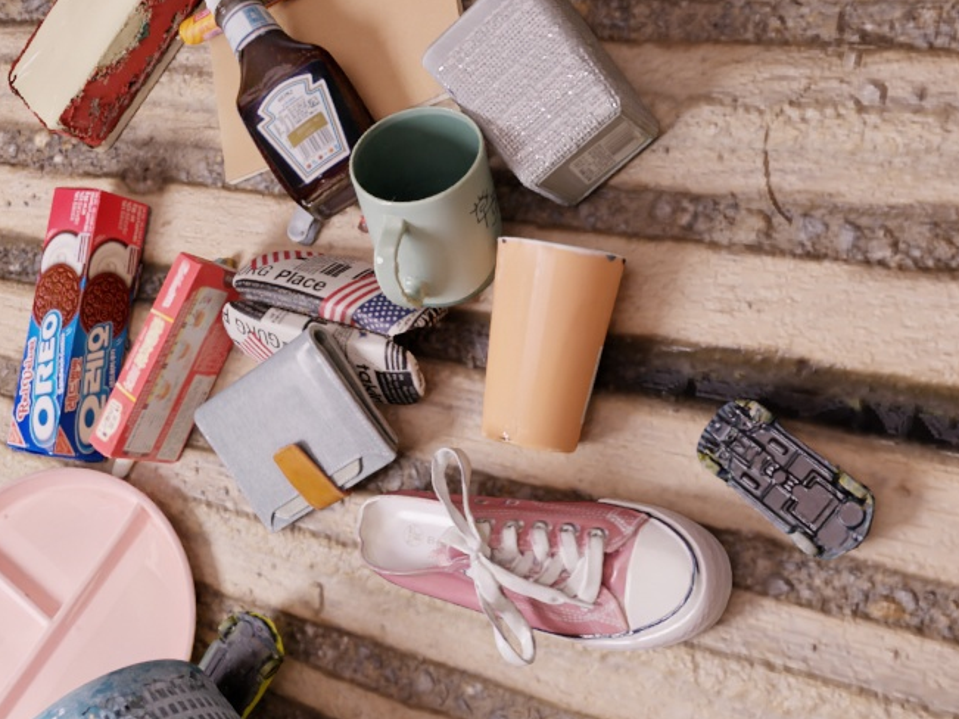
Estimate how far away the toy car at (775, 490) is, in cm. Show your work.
Edge pixels: (709, 420), (863, 541)
True span ≈ 10.8 cm
Apparent span = √((863 − 709)² + (541 − 420)²) = 196 px
Focal length ≈ 1350 px
Distance = focal length × true span / apparent span = 1350 × 10.8 / 196 = 74.4 cm
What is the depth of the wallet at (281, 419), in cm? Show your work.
Edge pixels: (228, 473), (362, 383)
True span ≈ 10.7 cm
Apparent span = √((362 − 228)² + (473 − 383)²) = 161 px
Distance = focal length × true span / apparent span = 1350 × 10.7 / 161 = 89.7 cm
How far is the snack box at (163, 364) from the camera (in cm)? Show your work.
Edge pixels: (223, 263), (120, 476)
True span ≈ 17.0 cm
Apparent span = √((223 − 120)² + (476 − 263)²) = 237 px
Distance = focal length × true span / apparent span = 1350 × 17.0 / 237 = 96.8 cm
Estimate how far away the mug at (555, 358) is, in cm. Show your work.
Edge pixels: (561, 243), (525, 448)
True span ≈ 12.6 cm
Apparent span = √((561 − 525)² + (448 − 243)²) = 208 px
Distance = focal length × true span / apparent span = 1350 × 12.6 / 208 = 81.8 cm
